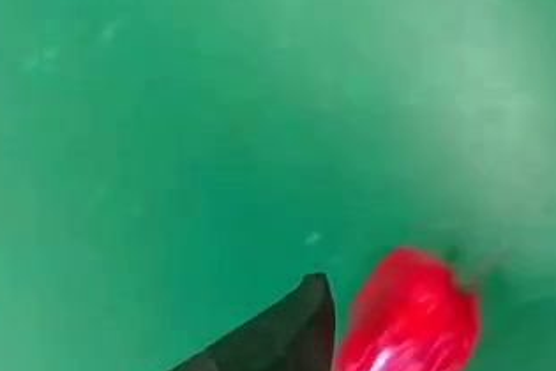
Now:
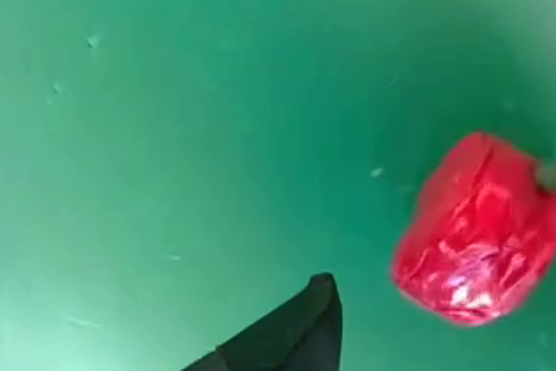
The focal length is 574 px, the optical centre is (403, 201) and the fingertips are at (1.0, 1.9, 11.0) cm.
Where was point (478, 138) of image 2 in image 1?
[402, 252]
